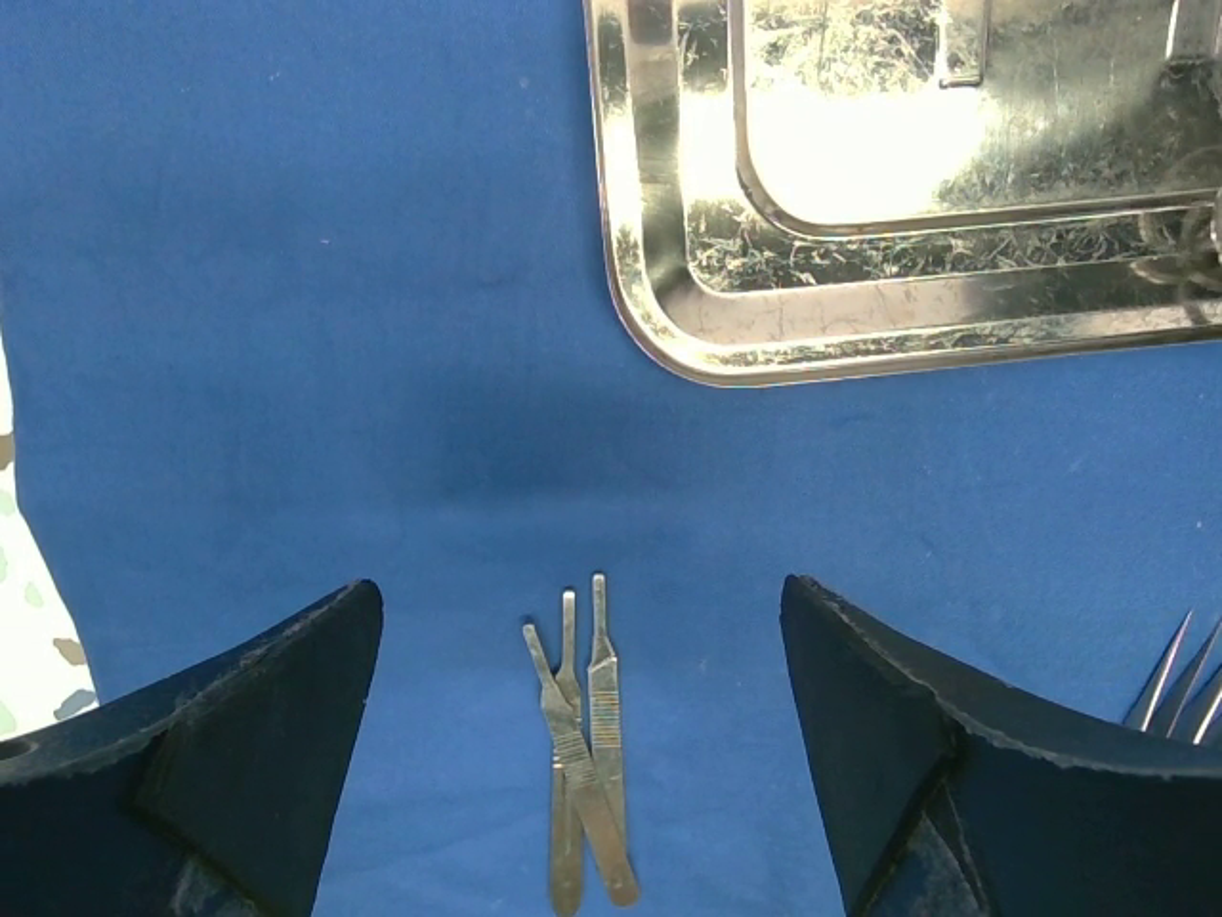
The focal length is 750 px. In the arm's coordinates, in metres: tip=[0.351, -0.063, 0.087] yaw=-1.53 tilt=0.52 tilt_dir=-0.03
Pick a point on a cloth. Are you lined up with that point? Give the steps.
Cloth: pixel (319, 352)
Where the gripper would land: (581, 478)
Error right in the image ≈ -0.069 m
Error up in the image ≈ 0.036 m
Image right, in the arm's axes = (cos(yaw), sin(yaw)) = (cos(-1.53), sin(-1.53)) = (0.041, -0.999)
Image up, in the arm's axes = (-sin(yaw), cos(yaw)) = (0.999, 0.041)
Move = error right × image right + error up × image up = -0.069 × (0.041, -0.999) + 0.036 × (0.999, 0.041) = (0.033, 0.070) m
Goal = tip + move = (0.351, -0.063) + (0.033, 0.070) = (0.384, 0.007) m
Distance to move = √(0.033² + 0.070²) = 0.077 m
Lined up (within 0.02 m)? 0.077 ≥ 0.02, so no
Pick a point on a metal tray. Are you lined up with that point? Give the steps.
Metal tray: pixel (850, 186)
Where the gripper would land: (581, 478)
Error right in the image ≈ 0.069 m
Error up in the image ≈ 0.079 m
Image right, in the arm's axes = (cos(yaw), sin(yaw)) = (cos(-1.53), sin(-1.53)) = (0.041, -0.999)
Image up, in the arm's axes = (-sin(yaw), cos(yaw)) = (0.999, 0.041)
Move = error right × image right + error up × image up = 0.069 × (0.041, -0.999) + 0.079 × (0.999, 0.041) = (0.082, -0.066) m
Goal = tip + move = (0.351, -0.063) + (0.082, -0.066) = (0.433, -0.129) m
Distance to move = √(0.082² + (-0.066)²) = 0.105 m
Lined up (within 0.02 m)? 0.105 ≥ 0.02, so no
